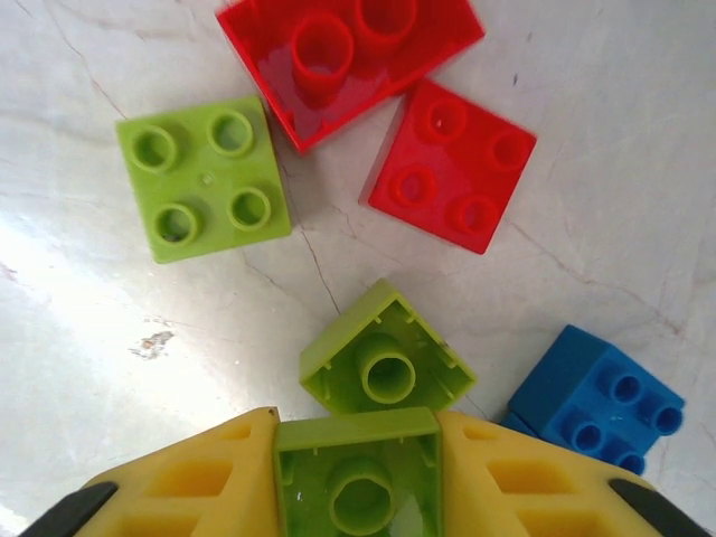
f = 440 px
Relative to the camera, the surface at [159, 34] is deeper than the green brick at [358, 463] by 2.6 centimeters.
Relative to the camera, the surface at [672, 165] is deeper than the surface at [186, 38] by 2.1 centimeters.
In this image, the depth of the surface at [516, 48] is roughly 11.8 centimeters.
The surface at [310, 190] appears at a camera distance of 11.8 centimeters.
